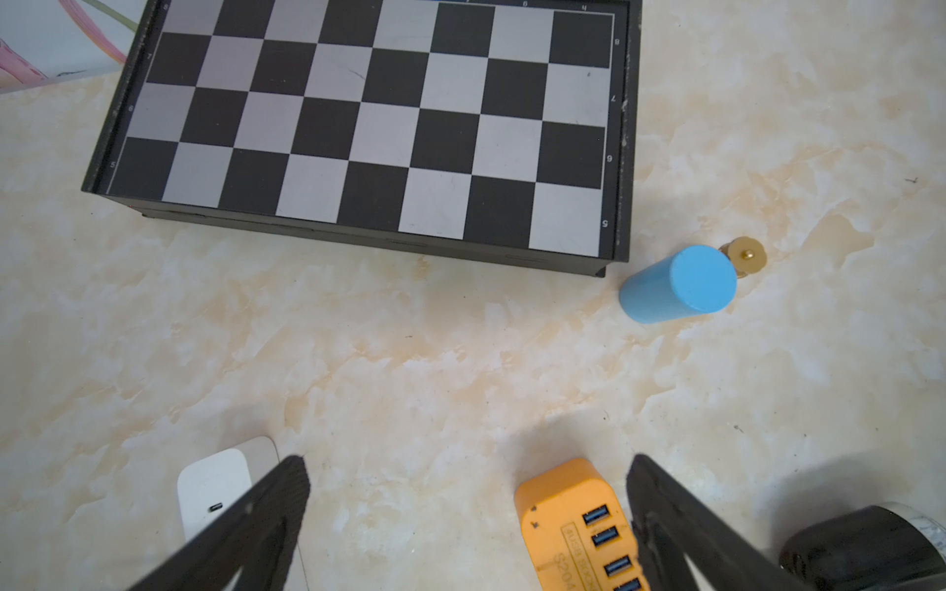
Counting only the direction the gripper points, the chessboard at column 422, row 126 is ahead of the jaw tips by 14.8cm.
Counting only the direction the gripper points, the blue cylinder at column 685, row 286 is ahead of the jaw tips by 7.0cm.
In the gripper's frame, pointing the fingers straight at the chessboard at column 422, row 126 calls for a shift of 2.7cm left and 8.0cm up.
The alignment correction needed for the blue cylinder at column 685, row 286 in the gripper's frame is 9.6cm right and 2.2cm up.
